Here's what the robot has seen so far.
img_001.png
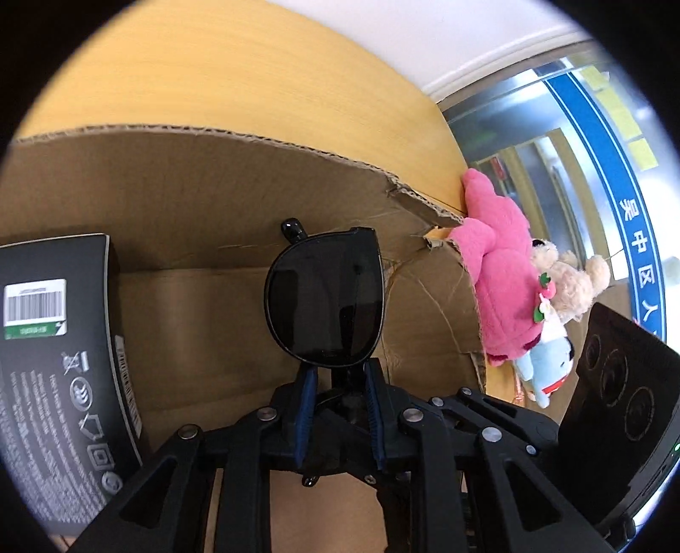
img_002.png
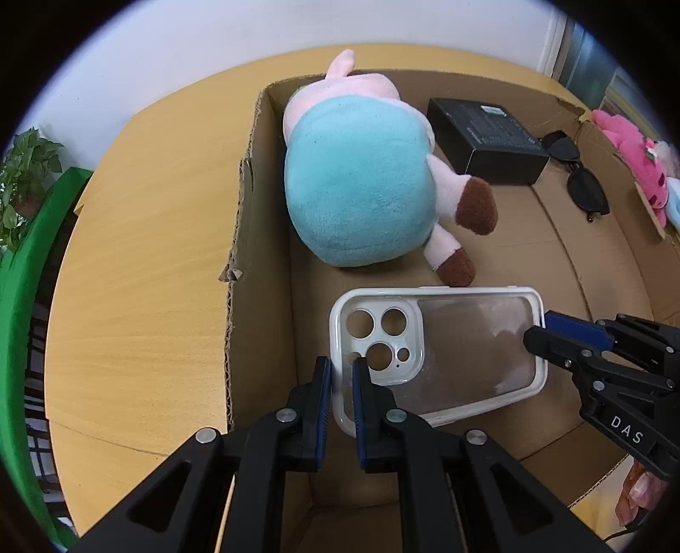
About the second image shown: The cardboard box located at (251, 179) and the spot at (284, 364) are 4.2 inches apart.
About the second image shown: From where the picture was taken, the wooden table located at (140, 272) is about 8.3 inches away.
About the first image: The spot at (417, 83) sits 19.8 inches from the camera.
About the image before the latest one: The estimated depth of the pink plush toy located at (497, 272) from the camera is 10.7 inches.
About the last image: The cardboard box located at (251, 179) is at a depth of 5.1 inches.
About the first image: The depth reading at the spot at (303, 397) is 3.5 inches.
